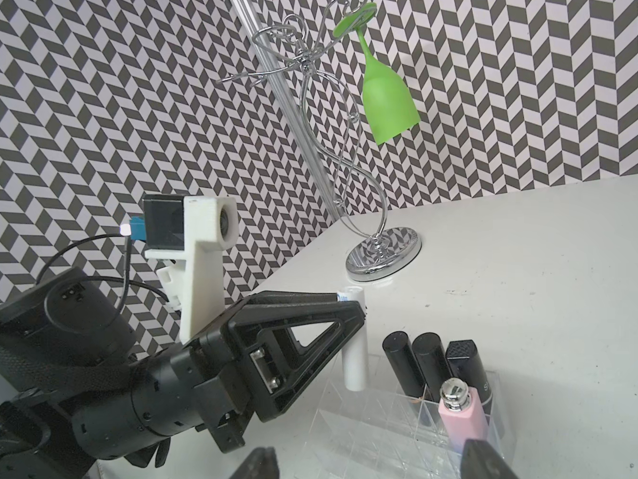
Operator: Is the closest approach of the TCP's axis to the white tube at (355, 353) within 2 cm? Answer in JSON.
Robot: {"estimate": false}
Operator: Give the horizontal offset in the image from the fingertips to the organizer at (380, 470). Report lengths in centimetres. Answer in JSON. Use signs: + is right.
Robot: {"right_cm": 2.3}
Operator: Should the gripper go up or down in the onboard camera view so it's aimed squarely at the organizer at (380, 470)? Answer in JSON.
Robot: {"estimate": "down"}
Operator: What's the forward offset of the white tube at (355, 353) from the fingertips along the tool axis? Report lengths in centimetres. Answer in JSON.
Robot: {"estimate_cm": 10.6}
